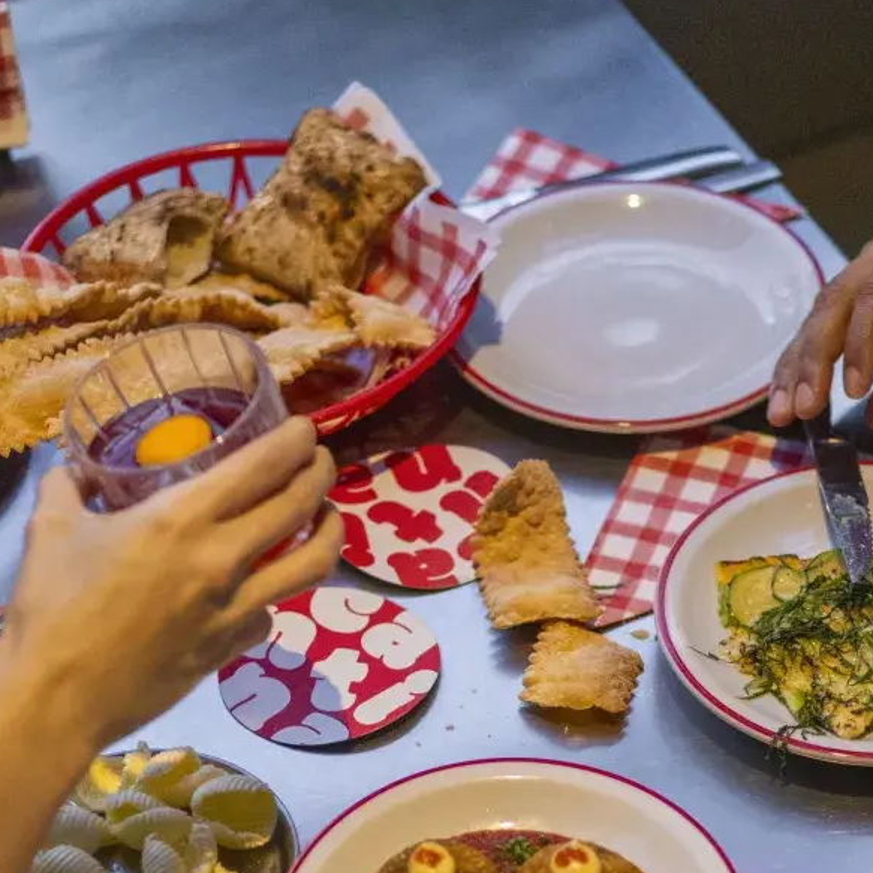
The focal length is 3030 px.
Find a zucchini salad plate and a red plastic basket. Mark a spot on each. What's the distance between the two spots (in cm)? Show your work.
Zucchini salad plate: at (809, 608), depth ≈ 125.8 cm
Red plastic basket: at (235, 190), depth ≈ 149.6 cm
Offset across the image ≈ 34.1 cm
Depth offset = 149.6 − 125.8 = 23.8 cm
Straight-line distance = √(offset across the image² + depth offset²) = √(34.1² + 23.8²) = 41.6 cm
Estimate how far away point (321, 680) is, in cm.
127.3
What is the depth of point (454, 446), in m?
1.381
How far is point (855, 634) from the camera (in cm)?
125.3
